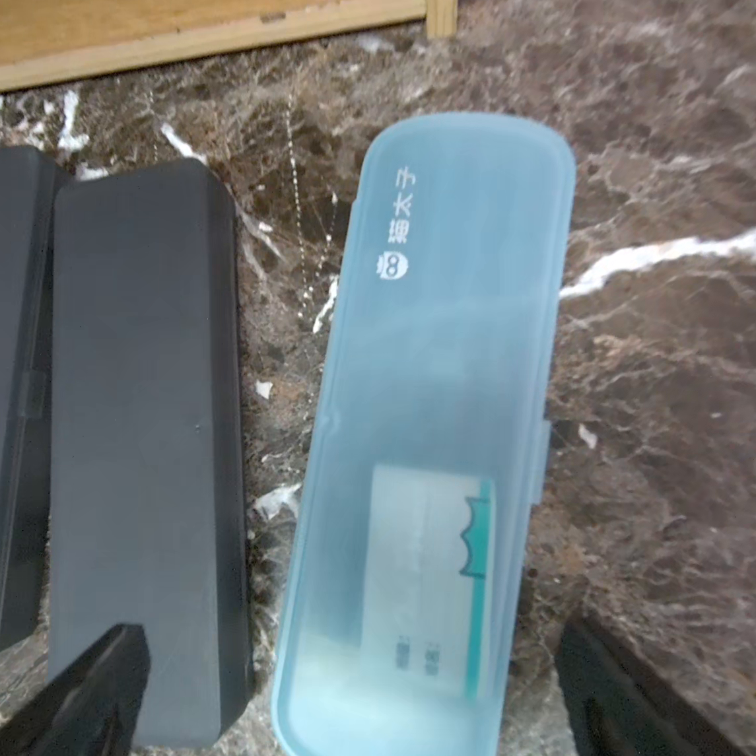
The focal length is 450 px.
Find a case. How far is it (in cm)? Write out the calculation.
Position in the image: (430, 427)
Opposite edges: (313, 435), (543, 473)
Apparent size = sqrt((543 - 313)^2 + (473 - 435)^2) = 233 px
Actual size: about 7.8 cm
Depth = focal length * actual size / apparent size = 450 * 7.8 / 233 = 15.1 cm
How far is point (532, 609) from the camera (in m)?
0.154
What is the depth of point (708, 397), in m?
0.149
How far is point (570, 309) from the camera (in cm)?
16.2
